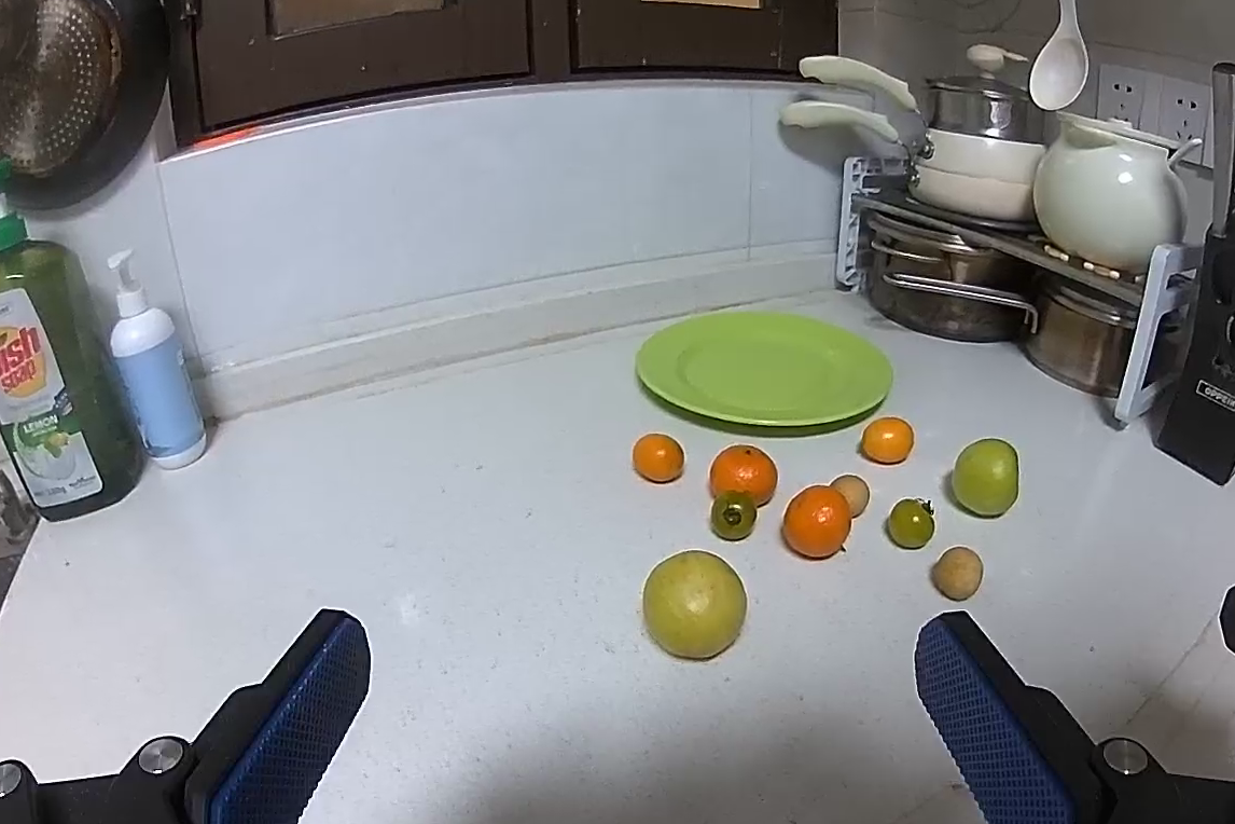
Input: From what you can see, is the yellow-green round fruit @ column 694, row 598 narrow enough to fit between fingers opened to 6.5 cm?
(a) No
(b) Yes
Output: b
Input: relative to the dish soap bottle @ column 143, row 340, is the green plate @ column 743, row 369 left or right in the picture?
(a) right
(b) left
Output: a
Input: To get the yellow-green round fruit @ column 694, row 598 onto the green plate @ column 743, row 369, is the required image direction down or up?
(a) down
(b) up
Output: b
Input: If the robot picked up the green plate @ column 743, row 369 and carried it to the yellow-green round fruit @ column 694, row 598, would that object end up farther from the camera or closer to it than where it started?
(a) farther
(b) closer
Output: b
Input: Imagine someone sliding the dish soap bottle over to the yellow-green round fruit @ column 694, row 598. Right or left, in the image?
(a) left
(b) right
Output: b
